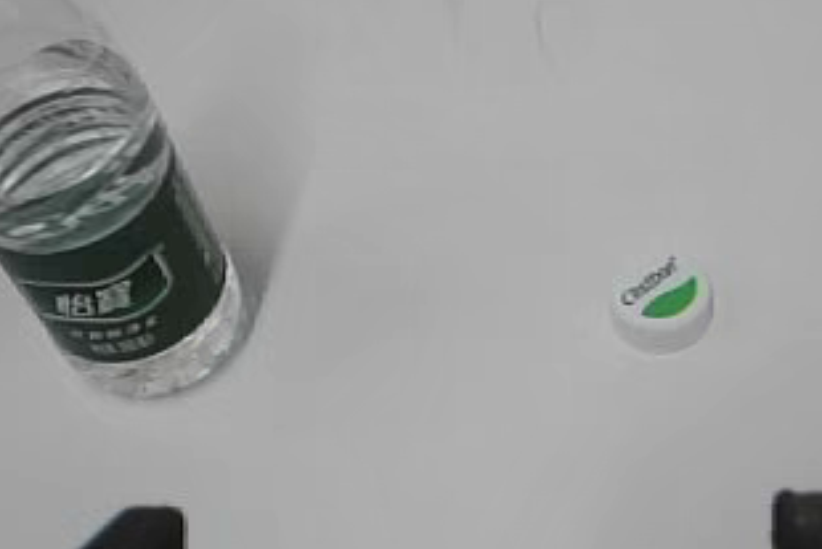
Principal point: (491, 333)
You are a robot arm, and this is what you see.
Provide the 3D position vector of the bottle in the camera's frame, axes x right, y down, z forward, in mm.
[-110, -49, 324]
